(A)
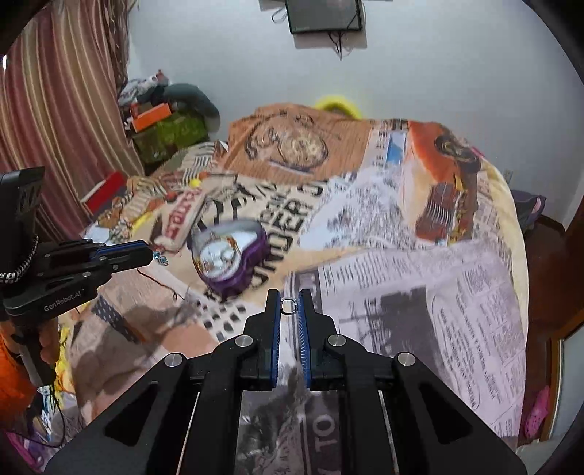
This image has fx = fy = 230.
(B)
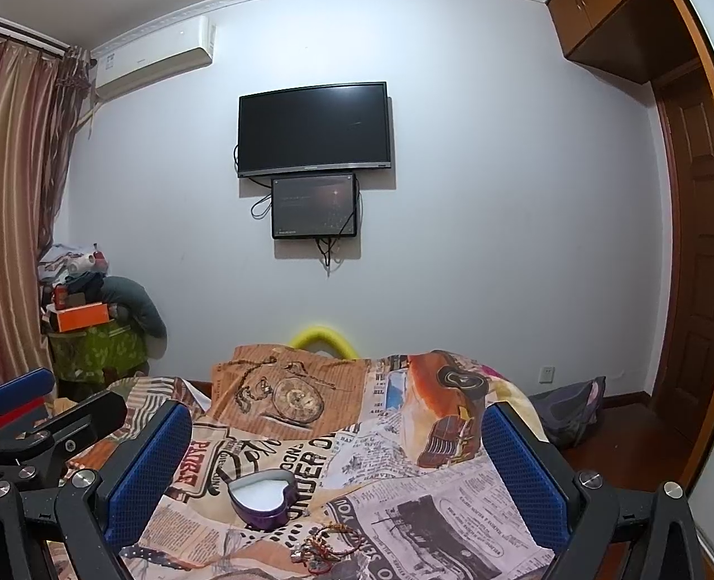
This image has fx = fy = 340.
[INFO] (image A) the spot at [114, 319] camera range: 23.4 cm
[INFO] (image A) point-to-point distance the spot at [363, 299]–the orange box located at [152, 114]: 161.6 cm
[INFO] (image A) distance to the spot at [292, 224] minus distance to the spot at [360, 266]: 9.7 cm
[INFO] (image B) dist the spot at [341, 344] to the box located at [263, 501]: 126.6 cm
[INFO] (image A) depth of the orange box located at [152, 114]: 113.6 cm
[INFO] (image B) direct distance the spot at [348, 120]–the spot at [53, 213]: 193.2 cm
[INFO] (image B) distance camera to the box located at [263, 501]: 39.3 cm
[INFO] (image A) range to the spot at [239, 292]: 25.4 cm
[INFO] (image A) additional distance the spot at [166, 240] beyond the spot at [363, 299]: 12.9 cm
